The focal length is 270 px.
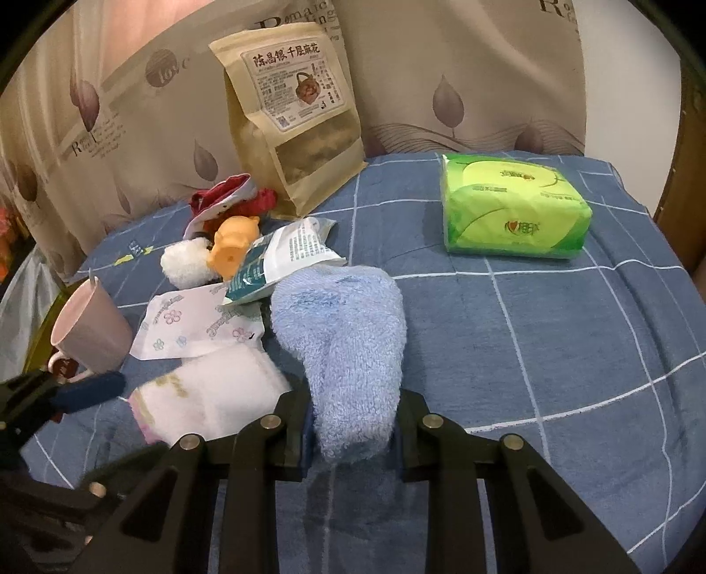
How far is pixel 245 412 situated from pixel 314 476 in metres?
0.056

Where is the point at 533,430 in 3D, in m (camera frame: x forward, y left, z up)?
(0.121, -0.108, -0.077)

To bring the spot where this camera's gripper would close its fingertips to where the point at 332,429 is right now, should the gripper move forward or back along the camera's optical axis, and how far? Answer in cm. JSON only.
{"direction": "back", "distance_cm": 5.1}

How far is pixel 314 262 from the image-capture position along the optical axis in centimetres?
17.6

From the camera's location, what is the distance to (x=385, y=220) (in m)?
0.275

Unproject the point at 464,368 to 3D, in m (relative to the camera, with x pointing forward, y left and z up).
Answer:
(0.159, -0.072, -0.043)

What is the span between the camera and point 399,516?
0.108 m

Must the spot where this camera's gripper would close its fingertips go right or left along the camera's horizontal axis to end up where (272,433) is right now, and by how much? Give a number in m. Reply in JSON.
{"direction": "left", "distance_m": 0.025}

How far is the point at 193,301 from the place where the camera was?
0.587 ft

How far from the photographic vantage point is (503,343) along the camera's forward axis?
0.164 m

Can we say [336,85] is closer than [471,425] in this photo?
No

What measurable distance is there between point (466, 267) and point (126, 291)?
44.3 cm

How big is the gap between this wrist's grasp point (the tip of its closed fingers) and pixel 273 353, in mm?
86

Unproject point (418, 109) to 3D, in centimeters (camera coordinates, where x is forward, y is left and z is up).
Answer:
(34.2, -10.5, 30.1)

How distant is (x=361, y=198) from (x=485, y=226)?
0.167 m

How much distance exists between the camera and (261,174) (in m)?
0.277

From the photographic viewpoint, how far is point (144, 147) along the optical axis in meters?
0.366

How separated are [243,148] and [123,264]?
33.5 cm

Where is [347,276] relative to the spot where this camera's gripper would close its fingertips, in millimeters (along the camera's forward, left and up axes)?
(2, 3, 48)

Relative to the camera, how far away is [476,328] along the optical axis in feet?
0.579

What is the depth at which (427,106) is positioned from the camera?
33.7cm

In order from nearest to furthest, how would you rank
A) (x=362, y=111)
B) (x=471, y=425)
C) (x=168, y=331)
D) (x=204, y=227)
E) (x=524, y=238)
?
(x=471, y=425) < (x=168, y=331) < (x=524, y=238) < (x=204, y=227) < (x=362, y=111)

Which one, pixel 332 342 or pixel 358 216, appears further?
pixel 358 216

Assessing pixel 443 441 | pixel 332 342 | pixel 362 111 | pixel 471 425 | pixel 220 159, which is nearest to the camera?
pixel 443 441

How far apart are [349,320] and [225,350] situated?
0.289 feet

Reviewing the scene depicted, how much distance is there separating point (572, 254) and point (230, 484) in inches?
10.94

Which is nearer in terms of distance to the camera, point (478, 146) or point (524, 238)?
point (524, 238)
